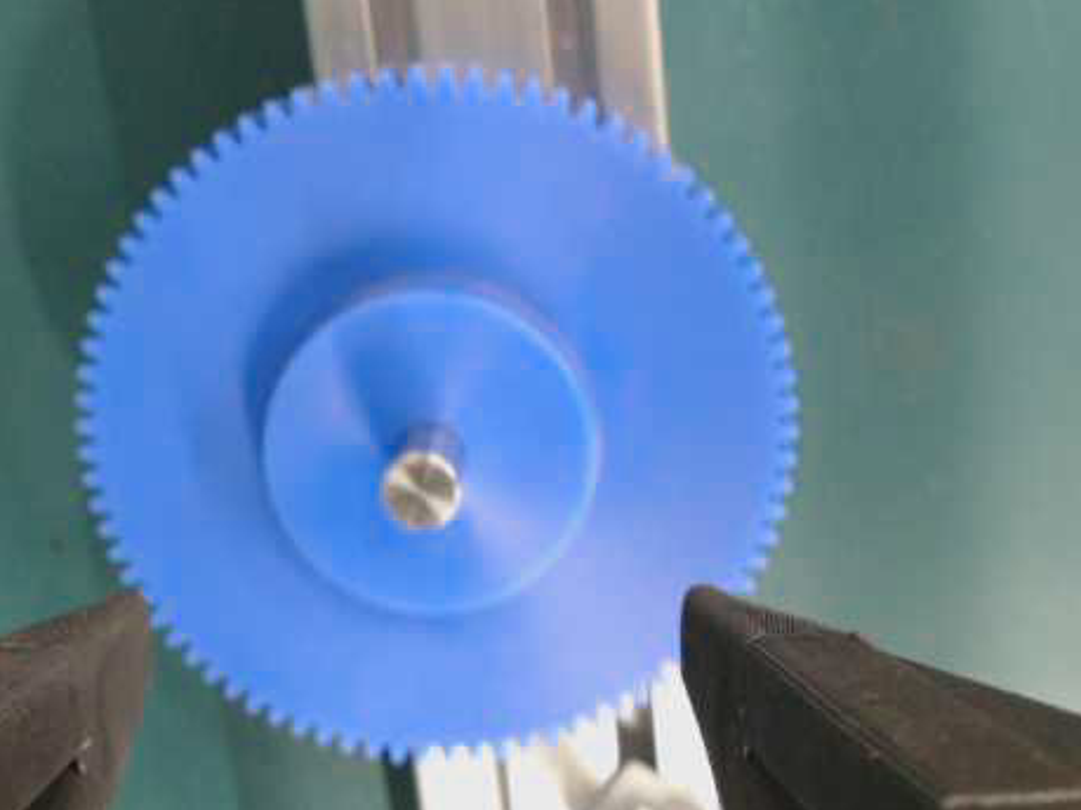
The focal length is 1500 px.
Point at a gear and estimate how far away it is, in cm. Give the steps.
Location: (439, 399)
Opposite edges: (243, 121), (624, 693)
Span in the image = sqrt((624 - 243)^2 + (693 - 121)^2) = 687 px
Real span ≈ 12.1 cm
Depth = focal length * real span / span in the image = 1500 * 12.1 / 687 = 26.4 cm
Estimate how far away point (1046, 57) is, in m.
0.284
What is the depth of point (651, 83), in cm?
26.8
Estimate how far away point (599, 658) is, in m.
0.274
